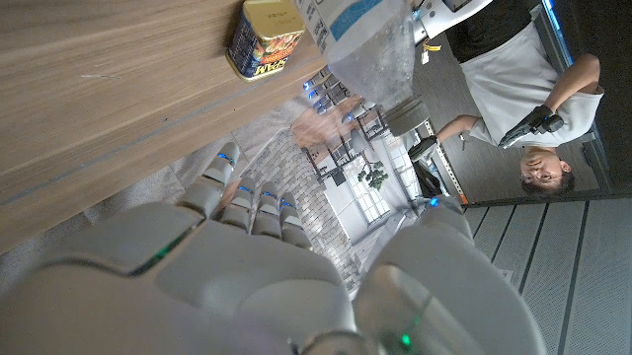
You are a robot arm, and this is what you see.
Could you check which is nearer to the camera, the surface at (508, 261) or the surface at (267, 131)? Reply in plain English.
Weighing the surface at (508, 261) against the surface at (267, 131) for camera distance, the nearer is the surface at (267, 131).
Less than 86cm from the camera: is that where the surface at (457, 108) is? (yes/no)
No.
If you measured from the camera, would the surface at (52, 70) or the surface at (395, 81) be closer? Reply in plain English.
Of the surface at (52, 70) and the surface at (395, 81), the shallower in depth is the surface at (395, 81).
